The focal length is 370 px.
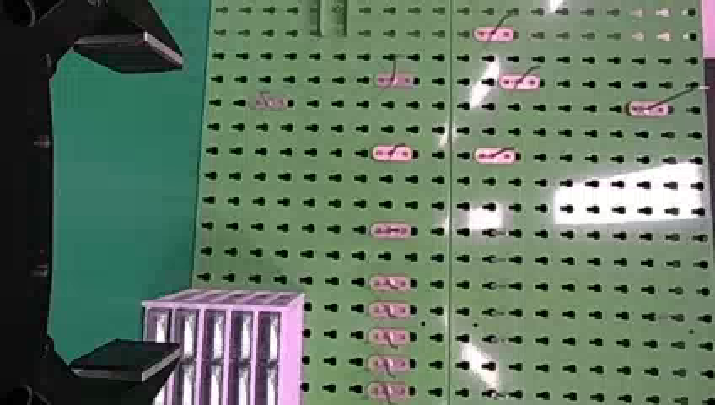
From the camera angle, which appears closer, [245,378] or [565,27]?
[245,378]

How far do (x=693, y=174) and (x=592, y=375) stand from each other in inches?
17.07

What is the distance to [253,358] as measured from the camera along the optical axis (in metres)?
0.541

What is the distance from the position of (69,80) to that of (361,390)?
679 mm

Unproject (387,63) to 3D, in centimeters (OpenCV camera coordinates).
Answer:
(6.2, -28.7, 73.7)

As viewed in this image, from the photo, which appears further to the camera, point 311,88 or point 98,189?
point 311,88

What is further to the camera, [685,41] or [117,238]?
[685,41]

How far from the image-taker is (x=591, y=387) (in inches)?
26.43

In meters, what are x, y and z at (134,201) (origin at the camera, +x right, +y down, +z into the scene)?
(-0.327, -0.005, 0.532)

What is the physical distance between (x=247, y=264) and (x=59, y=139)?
0.379 metres

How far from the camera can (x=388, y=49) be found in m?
0.739

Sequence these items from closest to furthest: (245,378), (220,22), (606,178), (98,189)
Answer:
(98,189) → (245,378) → (606,178) → (220,22)

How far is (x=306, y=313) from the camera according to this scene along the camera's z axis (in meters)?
0.699

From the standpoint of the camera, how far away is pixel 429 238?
0.703m

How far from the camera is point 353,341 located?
69.2cm

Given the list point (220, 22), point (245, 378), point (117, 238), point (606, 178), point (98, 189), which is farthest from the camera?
point (220, 22)

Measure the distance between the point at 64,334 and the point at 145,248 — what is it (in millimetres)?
168

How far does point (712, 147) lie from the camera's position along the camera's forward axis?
2.449 feet

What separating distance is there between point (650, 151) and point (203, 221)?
0.890 metres

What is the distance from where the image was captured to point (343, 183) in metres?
0.718

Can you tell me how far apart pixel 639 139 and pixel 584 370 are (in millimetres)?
458

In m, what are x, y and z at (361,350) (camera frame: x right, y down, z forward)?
(0.010, 0.276, 0.691)

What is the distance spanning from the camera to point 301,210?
2.352 feet
